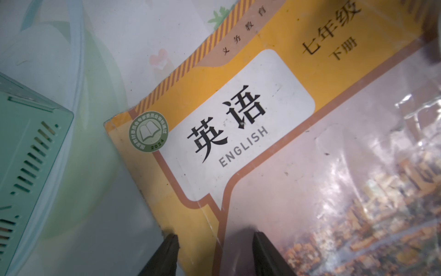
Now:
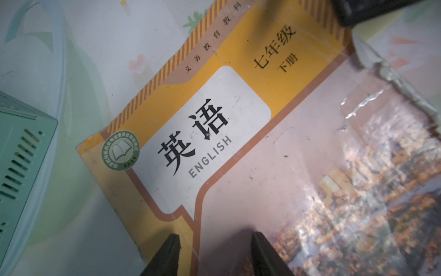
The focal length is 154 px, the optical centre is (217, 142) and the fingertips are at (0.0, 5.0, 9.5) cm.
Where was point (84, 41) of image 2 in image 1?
[102, 33]
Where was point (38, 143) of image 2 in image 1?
[53, 136]
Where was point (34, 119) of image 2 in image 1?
[51, 111]
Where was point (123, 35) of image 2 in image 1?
[145, 28]
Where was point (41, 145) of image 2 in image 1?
[57, 138]
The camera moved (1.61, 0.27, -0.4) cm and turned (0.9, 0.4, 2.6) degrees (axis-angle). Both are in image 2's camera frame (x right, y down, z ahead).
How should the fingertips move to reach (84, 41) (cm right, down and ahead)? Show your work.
Same point in image 1: (102, 33)
Lens distortion: small
Corrected for the turn = (102, 33) rotated by (-0.9, -0.4, -2.6) degrees = (97, 41)
Shift in x = 97 - 84 = 13 px
Pixels from centre = 97 - 217 = -120 px
Depth = (focal length × move right - pixels from centre × move ahead) / shift = (154 × 1.61 - (-120) × (-0.4)) / 13 = (247.94 - 48) / 13 = 199.94 / 13 = 15.4 cm
Right of the camera ≈ -13.3 cm
Down from the camera ≈ -9.5 cm
From the fingertips = (right, down, depth) - fingertips = (-13.3, -9.5, 15.4) - (0.0, 5.0, 9.5) = (-13.3, -14.5, 5.9) cm
Between the fingers? no
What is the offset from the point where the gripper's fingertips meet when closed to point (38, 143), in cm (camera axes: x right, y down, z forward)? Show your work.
Same point in image 1: (53, 136)
Lens distortion: small
Corrected for the turn = (53, 136) rotated by (-0.9, -0.4, -2.6) degrees = (51, 146)
Shift in x = 51 - 38 = 13 px
Pixels from centre = 51 - 217 = -166 px
Depth = (focal length × move right - pixels from centre × move ahead) / shift = (154 × 1.61 - (-166) × (-0.4)) / 13 = (247.94 - 66.4) / 13 = 181.54 / 13 = 14.0 cm
Right of the camera = (x - centre x) × depth / focal length = (38 - 217) × 14.0 / 154 = -16.3 cm
Down from the camera = (y - centre y) × depth / focal length = (143 - 142) × 14.0 / 154 = 0.1 cm
From the fingertips = (right, down, depth) - fingertips = (-16.3, 0.1, 14.0) - (0.0, 5.0, 9.5) = (-16.3, -4.9, 4.5) cm
Between the fingers? no
